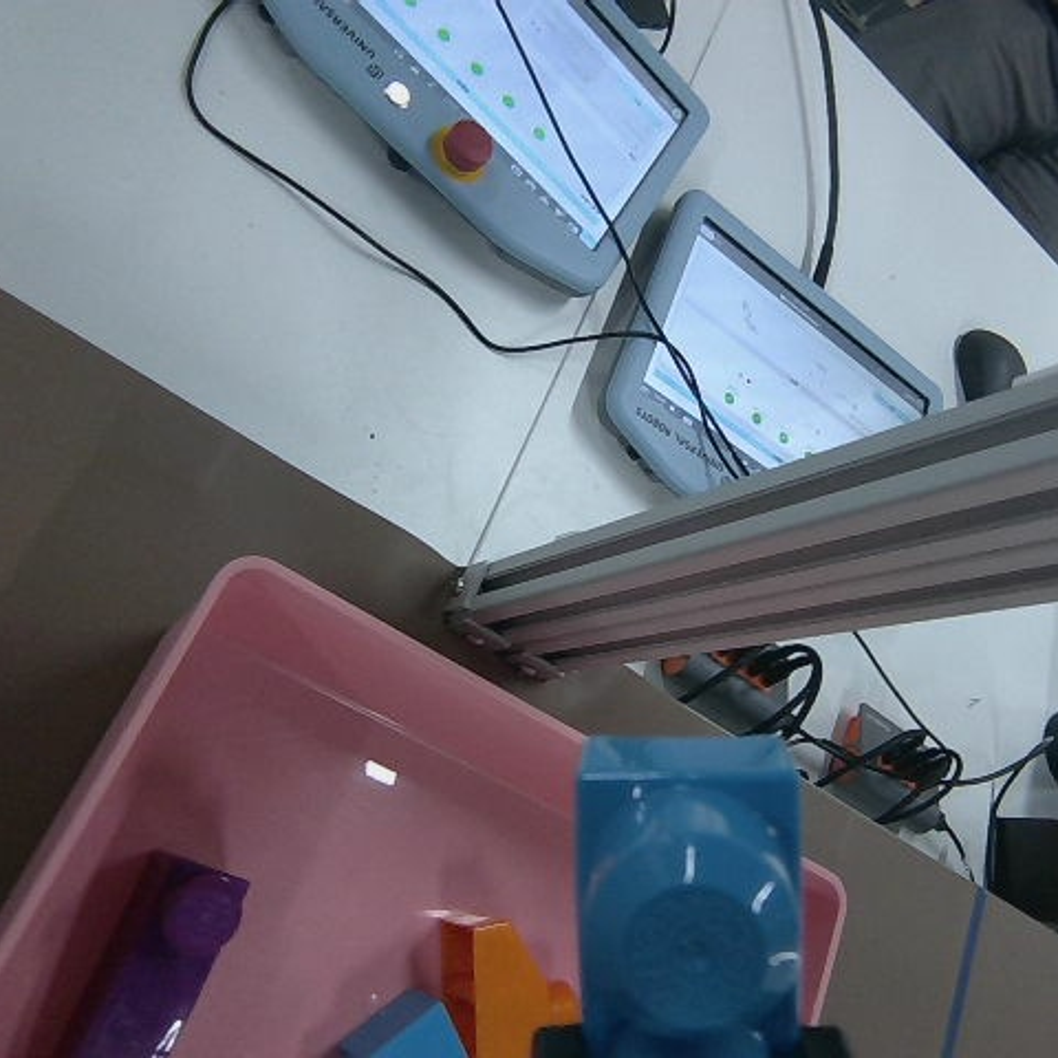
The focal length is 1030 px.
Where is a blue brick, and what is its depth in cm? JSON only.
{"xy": [688, 904], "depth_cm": 14.3}
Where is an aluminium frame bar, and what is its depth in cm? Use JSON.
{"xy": [907, 516], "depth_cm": 28.3}
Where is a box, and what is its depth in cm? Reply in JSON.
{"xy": [265, 726], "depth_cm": 43.8}
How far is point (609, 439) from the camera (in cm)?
71.4
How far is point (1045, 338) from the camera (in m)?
1.070
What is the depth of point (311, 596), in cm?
36.1
